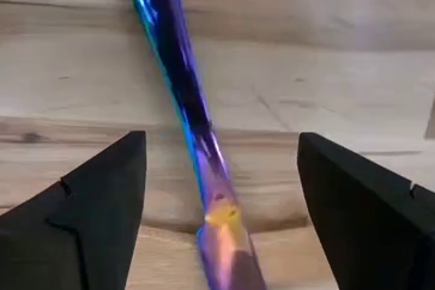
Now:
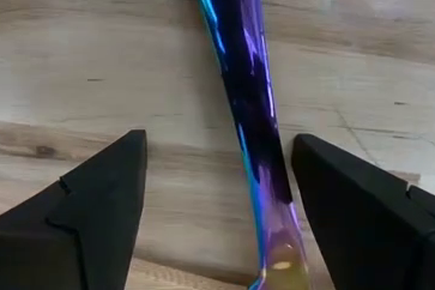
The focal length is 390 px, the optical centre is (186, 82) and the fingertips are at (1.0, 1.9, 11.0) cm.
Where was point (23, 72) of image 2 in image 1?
[9, 76]
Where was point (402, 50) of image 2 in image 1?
[294, 40]
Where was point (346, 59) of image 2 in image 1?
[253, 49]
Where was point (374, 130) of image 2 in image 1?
[282, 102]
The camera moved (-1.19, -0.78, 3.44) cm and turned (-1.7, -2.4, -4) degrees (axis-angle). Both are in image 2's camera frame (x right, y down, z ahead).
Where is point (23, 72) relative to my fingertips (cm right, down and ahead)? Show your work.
In image 1: (9, 76)
Lens distortion: small
Corrected for the turn = (9, 76) rotated by (1.7, 2.4, 4) degrees = (29, 53)
Shift in y = 53 - 72 = -19 px
Pixels from centre = 53 - 82 = -29 px
Depth = (focal length * move down - pixels from centre * move ahead) / shift = (390 * (-0.78) - (-29) * 3.44) / (-19) = (-304.2 - (-99.76)) / (-19) = -204.44 / (-19) = 10.8 cm
Right of the camera = (x - centre x) * depth / focal length = (23 - 186) * 10.8 / 390 = -4.5 cm
Down from the camera = (y - centre y) * depth / focal length = (72 - 82) * 10.8 / 390 = -0.3 cm
From the fingertips = (right, down, depth) - fingertips = (-4.5, -0.3, 10.8) - (1.0, 1.9, 11.0) = (-5.5, -2.2, -0.2) cm
Between the fingers? no
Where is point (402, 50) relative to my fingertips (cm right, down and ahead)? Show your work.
In image 1: (294, 40)
Lens distortion: small
Corrected for the turn = (294, 40) rotated by (1.7, 2.4, 4) degrees = (315, 36)
Shift in x = 315 - 402 = -87 px
Pixels from centre = 315 - 186 = 129 px
Depth = (focal length * move right - pixels from centre * move ahead) / shift = (390 * (-1.19) - 129 * 3.44) / (-87) = (-464.1 - 443.76) / (-87) = -907.86 / (-87) = 10.4 cm
Right of the camera = (x - centre x) * depth / focal length = (402 - 186) * 10.4 / 390 = 5.8 cm
Down from the camera = (y - centre y) * depth / focal length = (50 - 82) * 10.4 / 390 = -0.9 cm
From the fingertips = (right, down, depth) - fingertips = (5.8, -0.9, 10.4) - (1.0, 1.9, 11.0) = (4.8, -2.8, -0.6) cm
Between the fingers? no
